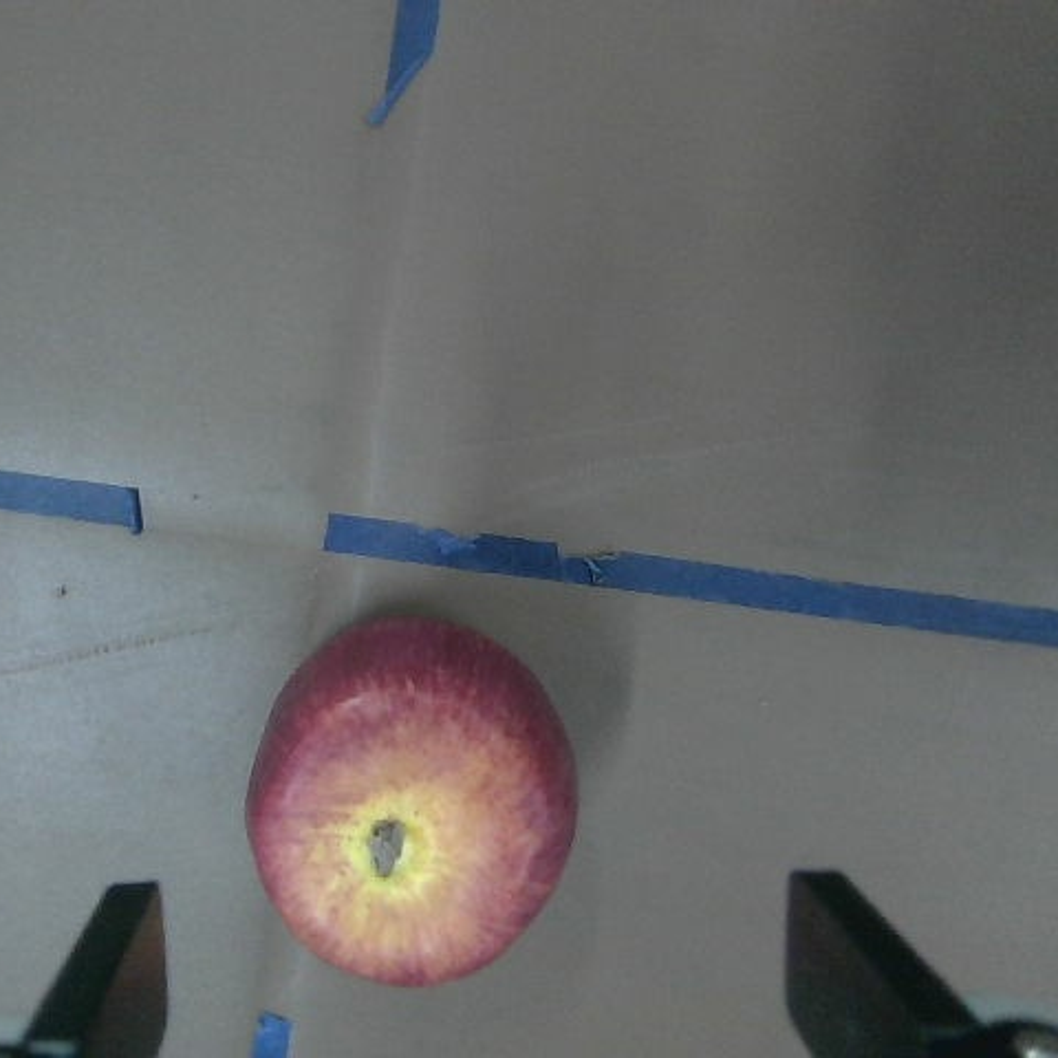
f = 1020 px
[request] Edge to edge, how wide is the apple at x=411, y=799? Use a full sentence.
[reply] The true width of the apple at x=411, y=799 is 6.7 cm.
